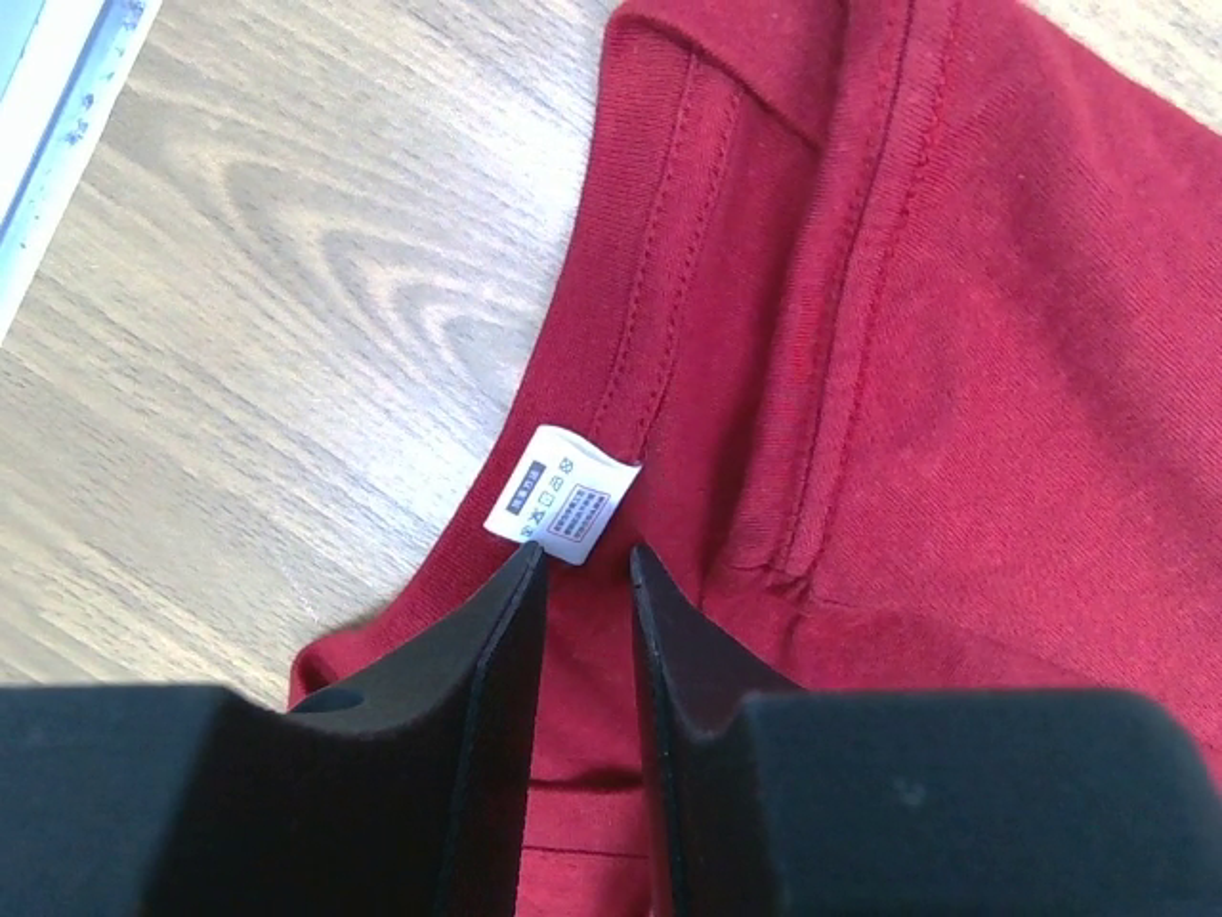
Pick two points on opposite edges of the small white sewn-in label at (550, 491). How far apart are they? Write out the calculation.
Real span ~ 2.1 cm
Endpoints: (513, 470), (606, 523)
Span in pixels = sqrt((606 - 513)**2 + (523 - 470)**2) = 107 px
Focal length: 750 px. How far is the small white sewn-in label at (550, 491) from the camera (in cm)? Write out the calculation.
Distance from the camera = focal length * real span / span in pixels = 750 * 2.1 / 107 = 14.7 cm
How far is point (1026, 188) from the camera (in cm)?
12.5
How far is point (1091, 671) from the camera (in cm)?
14.5
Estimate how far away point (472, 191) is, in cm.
14.0
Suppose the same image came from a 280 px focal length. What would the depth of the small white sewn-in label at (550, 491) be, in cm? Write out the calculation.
Distance from the camera = focal length * real span / span in pixels = 280 * 2.1 / 107 = 5.5 cm
